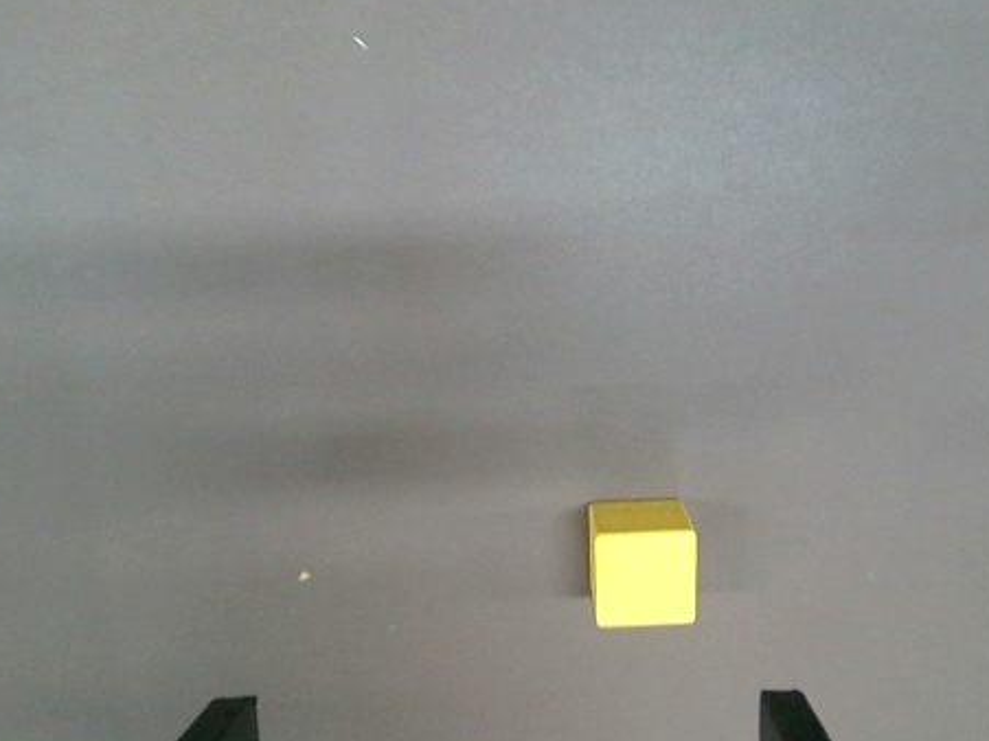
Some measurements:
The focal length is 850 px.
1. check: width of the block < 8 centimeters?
yep
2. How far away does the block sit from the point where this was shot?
41.6 centimeters
